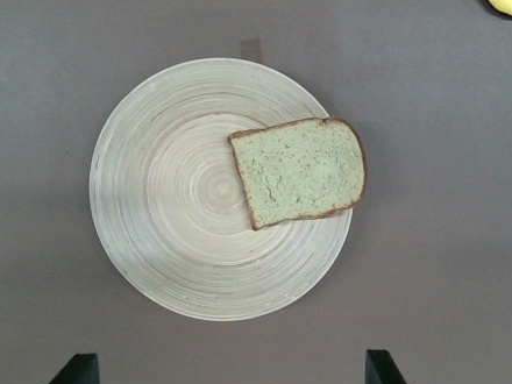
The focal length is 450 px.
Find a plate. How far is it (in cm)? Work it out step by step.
Pixel: (175, 232)
Edges: (185, 63), (247, 318)
Apparent size = sqrt((247 - 185)^2 + (318 - 63)^2) = 262 px
Physical size ≈ 30.2 cm
Distance = focal length * physical size / apparent size = 450 * 30.2 / 262 = 51.9 cm
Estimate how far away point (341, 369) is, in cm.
58.2
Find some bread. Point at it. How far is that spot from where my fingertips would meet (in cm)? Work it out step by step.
Where the fingertips would meet: pixel (234, 360), depth ≈ 16.4 cm
Bread: pixel (301, 168), depth ≈ 49.7 cm
Ahead = object depth - fingertip depth = 49.7 - 16.4 = 33.3 cm
Right of the fingertips ≈ 5.3 cm
Down from the fingertips ≈ -8.6 cm
Total distance = sqrt(ahead^2 + right^2 + down^2) = sqrt(33.3^2 + 5.3^2 + (-8.6)^2) = 34.8 cm
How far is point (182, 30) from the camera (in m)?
0.53
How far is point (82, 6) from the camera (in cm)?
52.1
